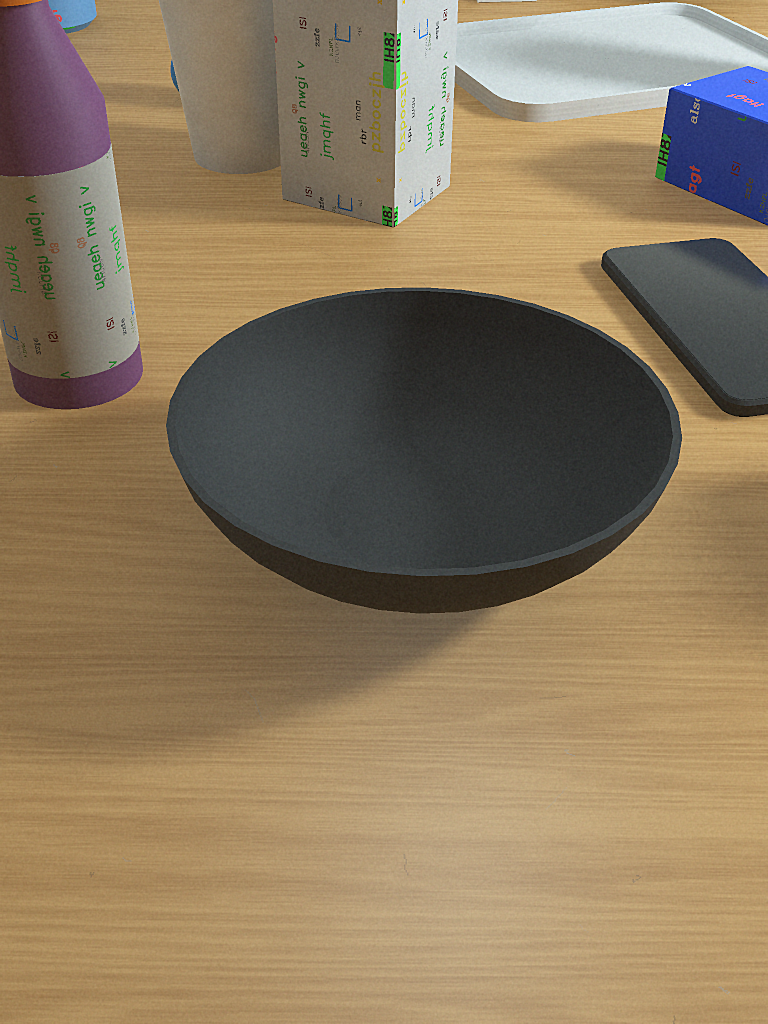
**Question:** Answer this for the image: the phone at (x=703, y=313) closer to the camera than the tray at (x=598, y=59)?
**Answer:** yes

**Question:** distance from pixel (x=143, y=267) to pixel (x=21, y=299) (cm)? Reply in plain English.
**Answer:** About 13.9cm, straight-line.

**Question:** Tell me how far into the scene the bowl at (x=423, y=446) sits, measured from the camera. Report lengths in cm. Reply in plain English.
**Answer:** It's roughly 44.7cm from the lens.

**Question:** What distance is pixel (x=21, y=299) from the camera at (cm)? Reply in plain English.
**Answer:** That's 44.3cm.

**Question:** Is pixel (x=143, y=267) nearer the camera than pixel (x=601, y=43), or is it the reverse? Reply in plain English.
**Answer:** Pixel (x=143, y=267).

